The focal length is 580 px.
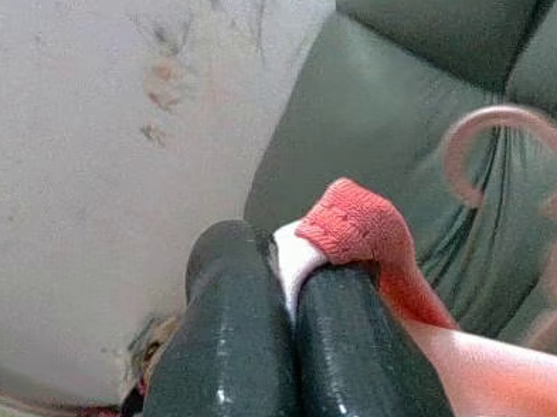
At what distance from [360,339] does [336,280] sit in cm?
1.1

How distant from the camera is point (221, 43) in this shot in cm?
117.5

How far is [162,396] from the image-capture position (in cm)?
6.1

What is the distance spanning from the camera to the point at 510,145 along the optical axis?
1.00m

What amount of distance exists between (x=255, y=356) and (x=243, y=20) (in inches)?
45.82

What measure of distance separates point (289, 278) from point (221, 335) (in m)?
0.01

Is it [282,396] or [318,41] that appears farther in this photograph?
[318,41]

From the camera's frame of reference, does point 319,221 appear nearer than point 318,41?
Yes

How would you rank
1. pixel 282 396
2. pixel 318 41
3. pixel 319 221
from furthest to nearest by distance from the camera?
pixel 318 41, pixel 319 221, pixel 282 396

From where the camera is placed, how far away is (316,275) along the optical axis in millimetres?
76

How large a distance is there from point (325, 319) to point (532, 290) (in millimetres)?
982

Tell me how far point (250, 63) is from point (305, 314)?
1.16 meters

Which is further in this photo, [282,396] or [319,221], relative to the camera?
[319,221]

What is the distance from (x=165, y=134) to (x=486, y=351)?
120.4cm

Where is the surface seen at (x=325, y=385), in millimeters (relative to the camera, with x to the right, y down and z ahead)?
(5, 19, 60)

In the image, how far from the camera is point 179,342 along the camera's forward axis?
0.07 metres

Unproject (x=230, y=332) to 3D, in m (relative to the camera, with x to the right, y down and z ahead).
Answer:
(-0.005, 0.014, 0.063)

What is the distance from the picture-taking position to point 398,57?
1034 mm

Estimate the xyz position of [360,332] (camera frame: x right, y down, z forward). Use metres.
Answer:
(0.009, 0.014, 0.066)

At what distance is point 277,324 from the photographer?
0.07 m

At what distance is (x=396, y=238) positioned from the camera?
9.2 centimetres

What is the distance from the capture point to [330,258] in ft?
0.26

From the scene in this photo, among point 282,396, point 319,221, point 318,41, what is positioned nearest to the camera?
point 282,396
